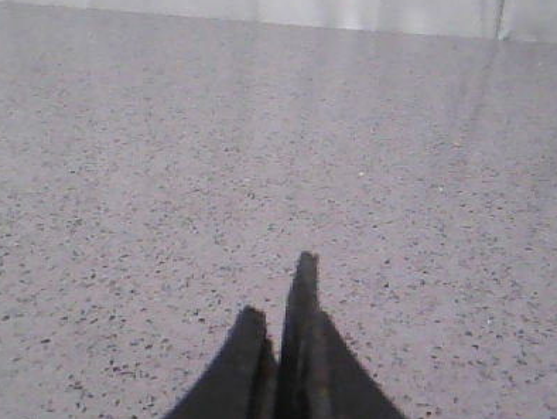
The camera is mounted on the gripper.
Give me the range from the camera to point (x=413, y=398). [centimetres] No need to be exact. 23 cm.
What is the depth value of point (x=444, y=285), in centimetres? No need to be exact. 29 cm.
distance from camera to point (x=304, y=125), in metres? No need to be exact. 0.45 m.
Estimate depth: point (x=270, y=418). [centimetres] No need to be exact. 10 cm.
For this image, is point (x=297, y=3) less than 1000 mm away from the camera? Yes.
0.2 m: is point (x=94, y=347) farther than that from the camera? Yes.
